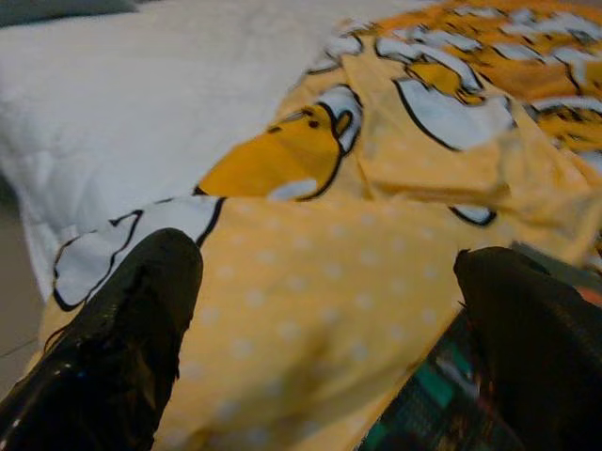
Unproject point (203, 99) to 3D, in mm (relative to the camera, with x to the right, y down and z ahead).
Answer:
(-147, -191, 584)

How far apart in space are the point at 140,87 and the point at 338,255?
1.777 feet

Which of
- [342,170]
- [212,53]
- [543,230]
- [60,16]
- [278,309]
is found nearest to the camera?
[278,309]

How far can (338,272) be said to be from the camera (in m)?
0.236

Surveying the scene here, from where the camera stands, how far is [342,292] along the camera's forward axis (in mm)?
228

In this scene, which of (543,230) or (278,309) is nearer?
(278,309)

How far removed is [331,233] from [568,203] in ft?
0.617

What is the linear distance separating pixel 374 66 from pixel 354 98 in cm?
6.8

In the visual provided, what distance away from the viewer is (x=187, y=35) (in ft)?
2.848

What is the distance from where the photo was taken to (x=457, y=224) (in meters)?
0.276

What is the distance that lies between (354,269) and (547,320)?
0.172 meters

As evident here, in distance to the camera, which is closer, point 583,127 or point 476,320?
point 476,320

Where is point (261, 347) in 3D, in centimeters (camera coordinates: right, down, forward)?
(-2.0, 6.5, 20.0)

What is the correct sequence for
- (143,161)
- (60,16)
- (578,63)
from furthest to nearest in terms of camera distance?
(60,16) > (578,63) > (143,161)

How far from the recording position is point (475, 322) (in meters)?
0.096

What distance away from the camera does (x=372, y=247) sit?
0.251m

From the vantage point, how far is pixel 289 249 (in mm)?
244

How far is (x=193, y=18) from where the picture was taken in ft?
3.247

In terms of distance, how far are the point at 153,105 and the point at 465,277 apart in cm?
57.5

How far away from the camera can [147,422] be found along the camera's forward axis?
0.070 meters

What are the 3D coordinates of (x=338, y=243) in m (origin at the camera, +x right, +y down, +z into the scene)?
(0.025, 0.013, 0.250)

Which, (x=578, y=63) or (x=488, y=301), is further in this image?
(x=578, y=63)

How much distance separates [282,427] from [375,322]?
0.077 m
